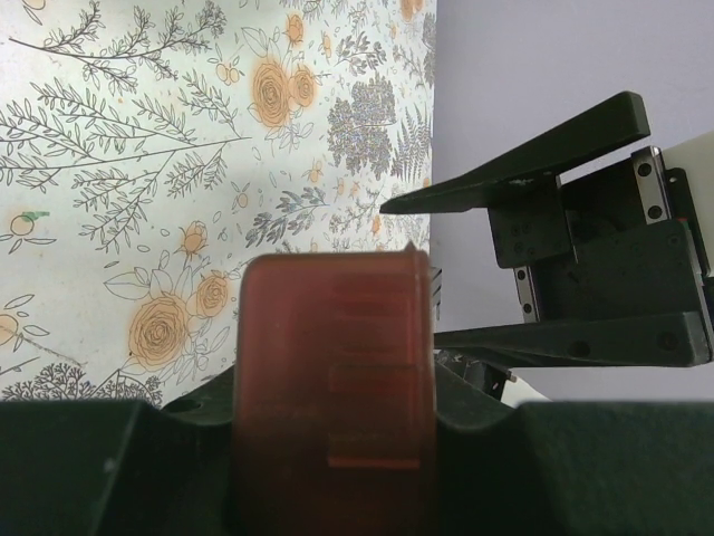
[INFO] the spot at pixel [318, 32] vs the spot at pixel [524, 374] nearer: The spot at pixel [318, 32]
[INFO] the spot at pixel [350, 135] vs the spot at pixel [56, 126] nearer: The spot at pixel [56, 126]
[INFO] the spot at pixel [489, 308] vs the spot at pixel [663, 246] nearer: The spot at pixel [663, 246]
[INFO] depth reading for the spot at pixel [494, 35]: 0.581 meters
